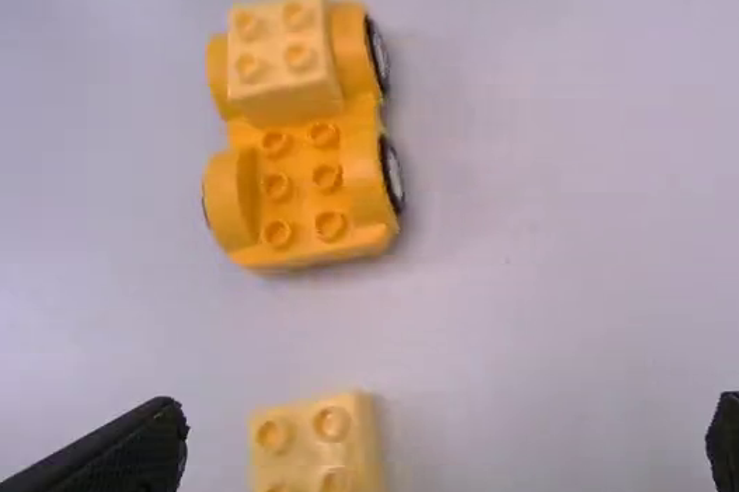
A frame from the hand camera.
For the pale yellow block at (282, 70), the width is 3.4 centimetres.
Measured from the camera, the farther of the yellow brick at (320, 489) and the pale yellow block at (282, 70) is the pale yellow block.
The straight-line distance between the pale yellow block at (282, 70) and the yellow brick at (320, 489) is 12.4 centimetres.
